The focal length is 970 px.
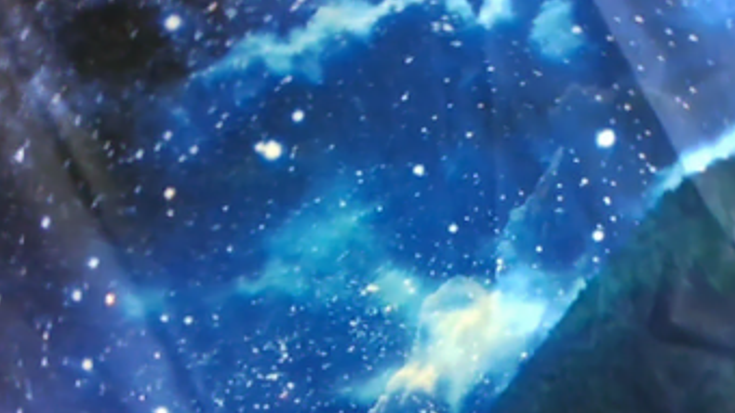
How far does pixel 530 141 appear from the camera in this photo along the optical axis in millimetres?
418

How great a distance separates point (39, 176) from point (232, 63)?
9.6 cm

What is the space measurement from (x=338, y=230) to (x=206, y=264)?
0.192ft

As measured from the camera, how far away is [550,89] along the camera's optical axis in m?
0.42

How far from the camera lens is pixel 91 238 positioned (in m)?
0.44

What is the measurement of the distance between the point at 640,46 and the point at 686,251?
0.298 ft

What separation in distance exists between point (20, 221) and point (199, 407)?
111mm

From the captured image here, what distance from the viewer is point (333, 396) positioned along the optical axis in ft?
1.39

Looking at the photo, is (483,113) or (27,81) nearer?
(483,113)

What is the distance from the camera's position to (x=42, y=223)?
1.458 ft

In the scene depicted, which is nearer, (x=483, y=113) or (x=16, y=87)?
(x=483, y=113)

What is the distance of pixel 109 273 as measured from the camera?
43.8cm

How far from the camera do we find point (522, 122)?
41.9 cm

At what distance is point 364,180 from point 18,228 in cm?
15.0

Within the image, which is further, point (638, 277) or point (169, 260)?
point (169, 260)

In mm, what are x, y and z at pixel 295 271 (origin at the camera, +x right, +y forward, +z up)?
(-31, 428, -28)

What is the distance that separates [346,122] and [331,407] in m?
0.12

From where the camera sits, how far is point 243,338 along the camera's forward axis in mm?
429

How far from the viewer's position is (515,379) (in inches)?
16.22

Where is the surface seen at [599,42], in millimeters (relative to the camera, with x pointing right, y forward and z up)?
(100, 417, 71)

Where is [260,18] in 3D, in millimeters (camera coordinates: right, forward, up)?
(-45, 438, 81)
